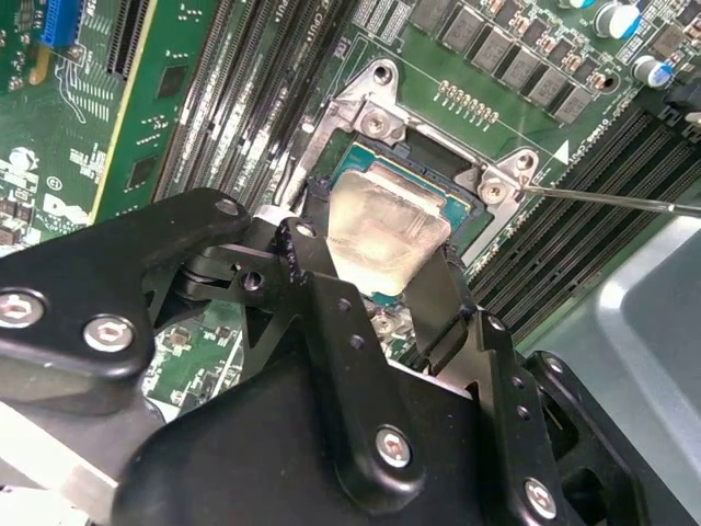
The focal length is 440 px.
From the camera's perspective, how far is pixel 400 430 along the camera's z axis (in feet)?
0.214

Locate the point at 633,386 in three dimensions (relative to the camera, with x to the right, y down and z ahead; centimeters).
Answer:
(9.8, 4.3, 14.8)

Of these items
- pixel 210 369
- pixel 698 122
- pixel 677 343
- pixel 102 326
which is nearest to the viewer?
pixel 102 326

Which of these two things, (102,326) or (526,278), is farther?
(526,278)

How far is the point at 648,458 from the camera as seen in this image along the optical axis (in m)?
0.134

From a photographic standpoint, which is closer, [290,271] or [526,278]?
[290,271]

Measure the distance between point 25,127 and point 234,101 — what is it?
0.071 m

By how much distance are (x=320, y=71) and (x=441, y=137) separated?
1.66 inches

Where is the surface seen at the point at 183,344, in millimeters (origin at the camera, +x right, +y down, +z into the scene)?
(-75, 38, 198)

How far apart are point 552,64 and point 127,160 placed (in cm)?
12.5

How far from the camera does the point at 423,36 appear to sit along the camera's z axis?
0.124m

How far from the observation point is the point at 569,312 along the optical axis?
0.595 feet

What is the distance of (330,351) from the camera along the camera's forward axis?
0.243 ft

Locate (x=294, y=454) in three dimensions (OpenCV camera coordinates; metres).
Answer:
(-0.008, 0.027, 0.061)

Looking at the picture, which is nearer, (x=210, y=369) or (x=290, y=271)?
(x=290, y=271)

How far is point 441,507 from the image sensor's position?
0.065 m

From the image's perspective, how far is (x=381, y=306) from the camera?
176mm

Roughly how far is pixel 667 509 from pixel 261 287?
0.310 feet

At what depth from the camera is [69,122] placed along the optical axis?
0.459 feet

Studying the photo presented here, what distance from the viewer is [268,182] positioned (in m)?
0.150

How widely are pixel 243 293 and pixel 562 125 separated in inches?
4.41

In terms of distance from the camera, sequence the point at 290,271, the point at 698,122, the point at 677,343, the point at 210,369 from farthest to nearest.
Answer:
the point at 210,369 > the point at 677,343 > the point at 698,122 > the point at 290,271
